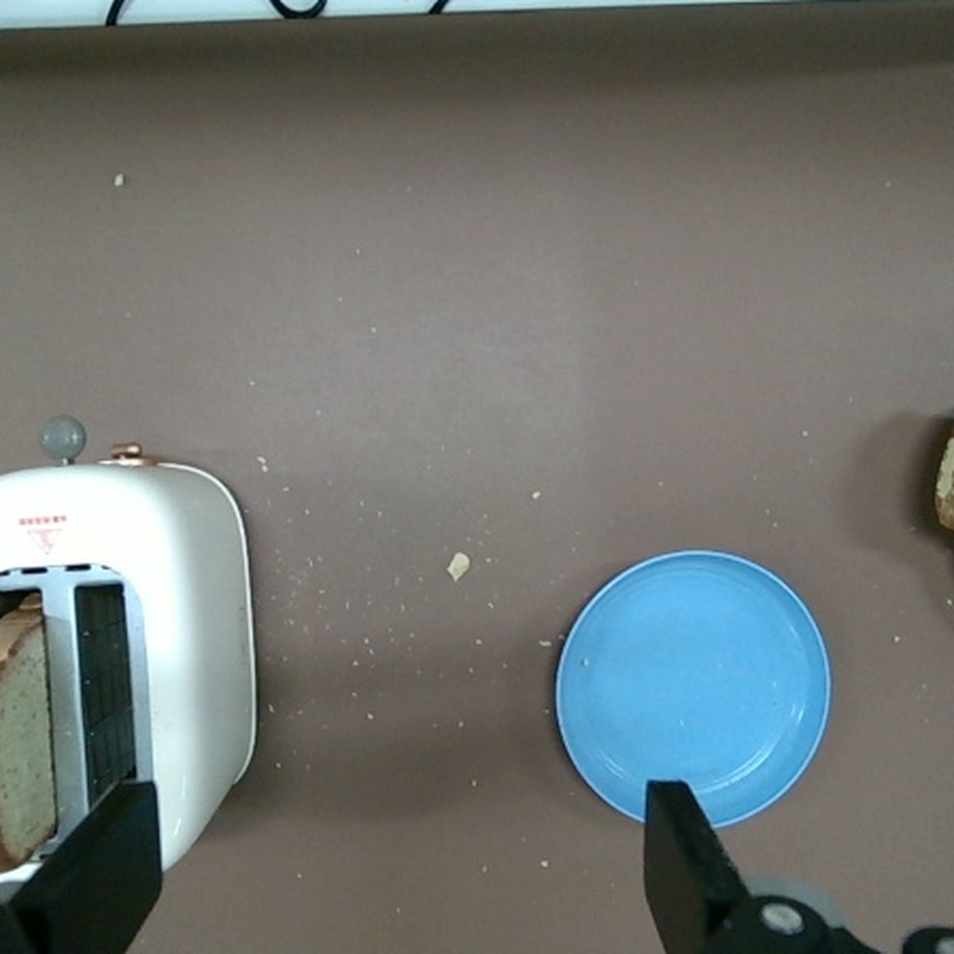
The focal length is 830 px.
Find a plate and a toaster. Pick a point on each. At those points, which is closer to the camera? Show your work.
Plate: pixel (693, 663), depth ≈ 59.4 cm
Toaster: pixel (132, 542), depth ≈ 41.8 cm
Comparison: 41.8 < 59.4
Closer: toaster
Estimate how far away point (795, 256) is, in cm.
60.5
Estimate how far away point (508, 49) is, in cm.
59.2
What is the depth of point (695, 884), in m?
0.115
